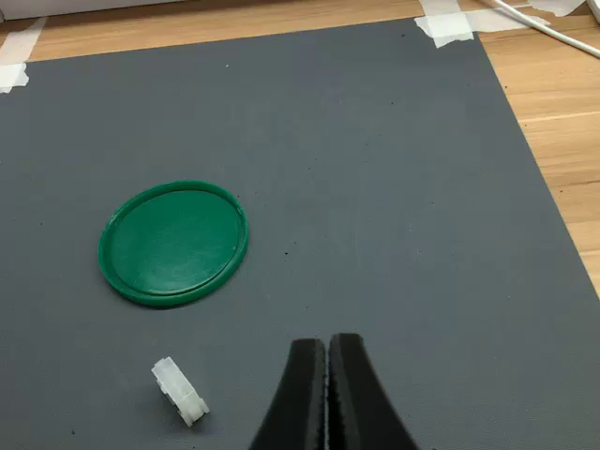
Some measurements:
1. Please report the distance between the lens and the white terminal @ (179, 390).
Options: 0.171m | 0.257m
0.257m
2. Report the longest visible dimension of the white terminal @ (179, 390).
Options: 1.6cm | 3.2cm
3.2cm
